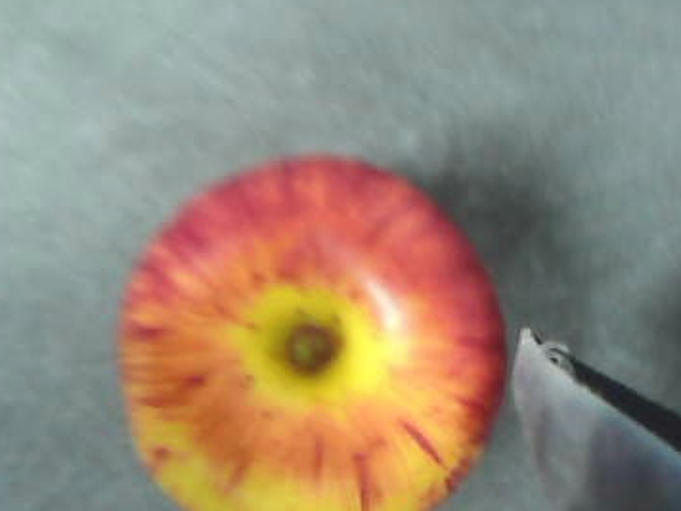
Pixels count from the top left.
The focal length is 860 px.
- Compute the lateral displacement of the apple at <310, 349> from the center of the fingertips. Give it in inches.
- 0.5 inches to the right.
